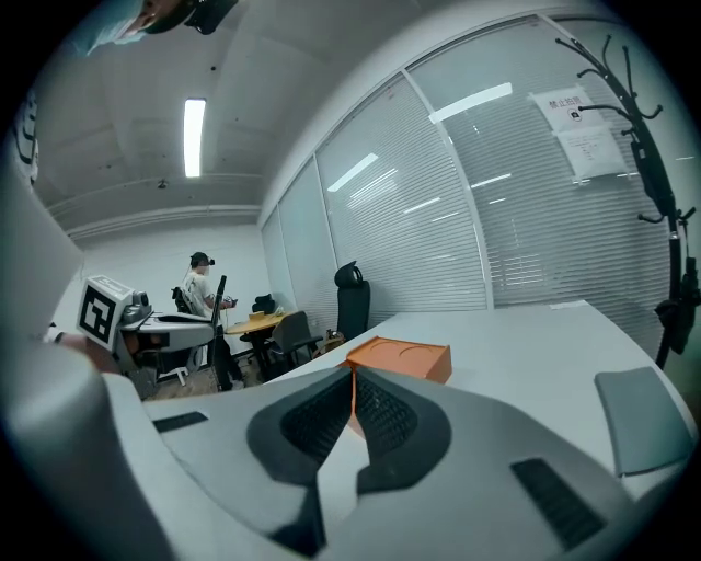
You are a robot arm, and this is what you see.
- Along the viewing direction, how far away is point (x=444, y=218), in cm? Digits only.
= 78.1
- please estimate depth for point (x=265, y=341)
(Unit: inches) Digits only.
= 90.4
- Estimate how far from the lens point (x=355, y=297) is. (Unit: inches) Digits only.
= 41.9
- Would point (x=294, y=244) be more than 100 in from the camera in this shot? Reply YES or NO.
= NO
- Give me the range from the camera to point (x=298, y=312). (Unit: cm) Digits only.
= 174.0
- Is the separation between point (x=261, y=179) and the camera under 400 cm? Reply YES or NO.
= YES
